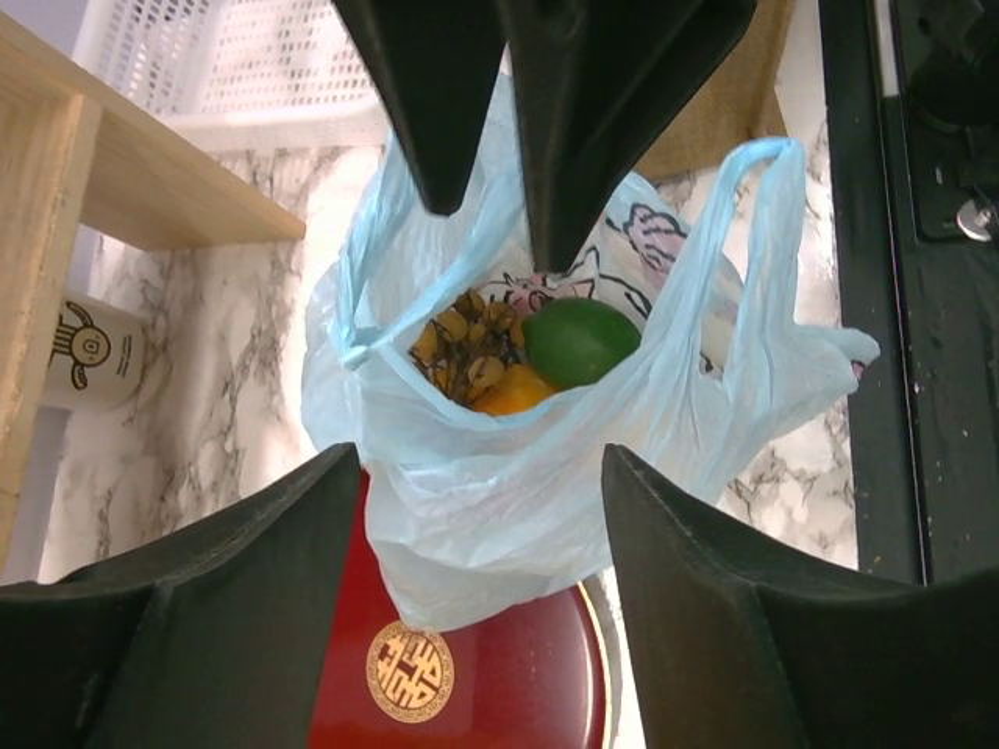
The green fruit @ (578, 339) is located 25.9 centimetres from the end effector's fingertips.
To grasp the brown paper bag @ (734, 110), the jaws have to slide right.
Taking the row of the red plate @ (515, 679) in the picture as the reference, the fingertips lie above it.
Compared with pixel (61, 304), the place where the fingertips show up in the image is lower.
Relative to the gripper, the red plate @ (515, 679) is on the right.
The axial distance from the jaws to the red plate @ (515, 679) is 3.1 centimetres.
